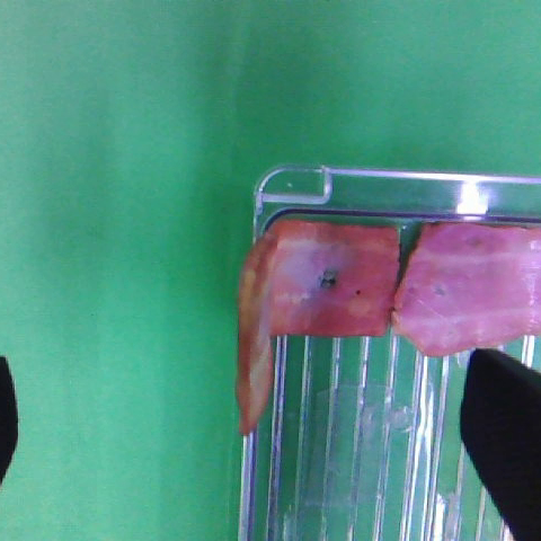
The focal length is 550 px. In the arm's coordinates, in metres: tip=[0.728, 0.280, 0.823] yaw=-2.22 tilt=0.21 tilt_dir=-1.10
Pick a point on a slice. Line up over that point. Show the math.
Slice: pixel (317, 278)
Where the gripper would land: (235, 379)
Offset right in the image ~ 0.039 m
Offset up in the image ~ 0.003 m
Image right, in the arm's axes = (cos(yaw), sin(yaw)) = (cos(-2.22), sin(-2.22)) = (-0.605, -0.797)
Image up, in the arm's axes = (-sin(yaw), cos(yaw)) = (0.797, -0.605)
Move = offset right * image right + offset up * image up = 0.039 * (-0.605, -0.797) + 0.003 * (0.797, -0.605) = (-0.021, -0.033) m
Goal = tip + move = (0.728, 0.280) + (-0.021, -0.033) = (0.707, 0.247) m
Length of the move = sqrt((-0.021)**2 + (-0.033)**2) = 0.039 m
Lined up already (within 0.02 m)? 0.039 >= 0.02, so no
